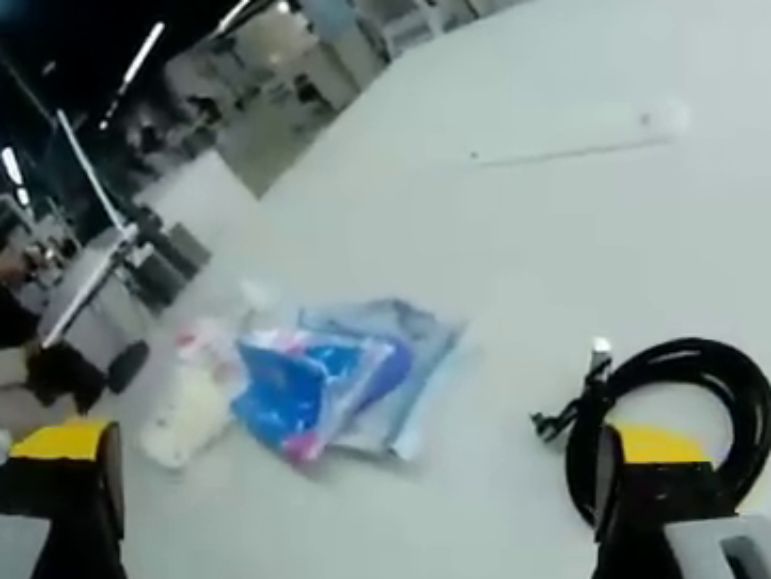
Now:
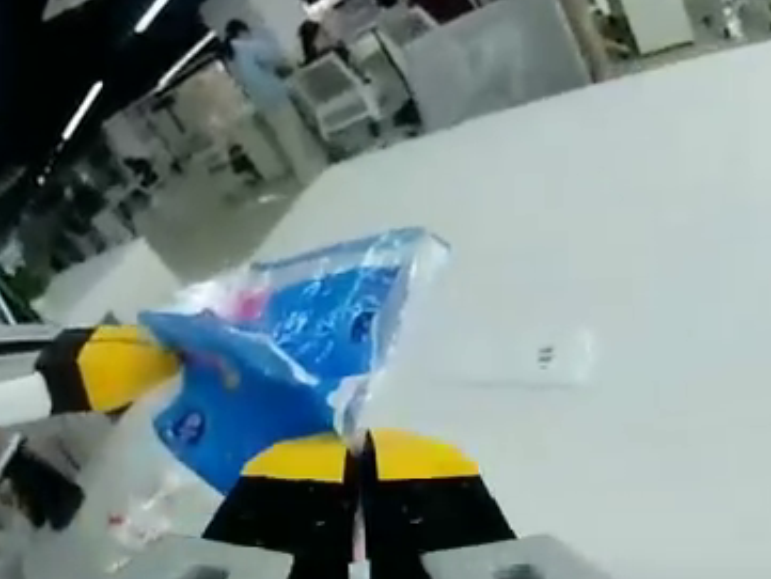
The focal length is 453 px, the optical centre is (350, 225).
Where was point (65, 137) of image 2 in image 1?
[127, 80]
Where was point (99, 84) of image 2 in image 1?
[160, 25]
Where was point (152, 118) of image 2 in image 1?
[214, 61]
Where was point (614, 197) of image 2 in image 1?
[685, 20]
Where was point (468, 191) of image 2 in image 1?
[548, 36]
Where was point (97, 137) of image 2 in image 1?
[158, 79]
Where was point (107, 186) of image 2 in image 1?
[170, 127]
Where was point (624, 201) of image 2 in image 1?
[695, 21]
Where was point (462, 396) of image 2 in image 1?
[566, 161]
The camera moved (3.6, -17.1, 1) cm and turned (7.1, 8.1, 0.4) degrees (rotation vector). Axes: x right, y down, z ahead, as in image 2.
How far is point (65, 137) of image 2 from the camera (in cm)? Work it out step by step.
Match in image 1: (127, 80)
Lens distortion: too large to triangulate
Depth by eye ≈ 460.7 cm
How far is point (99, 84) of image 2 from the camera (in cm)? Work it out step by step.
Match in image 1: (160, 25)
Lens distortion: too large to triangulate
Depth by eye ≈ 459.2 cm
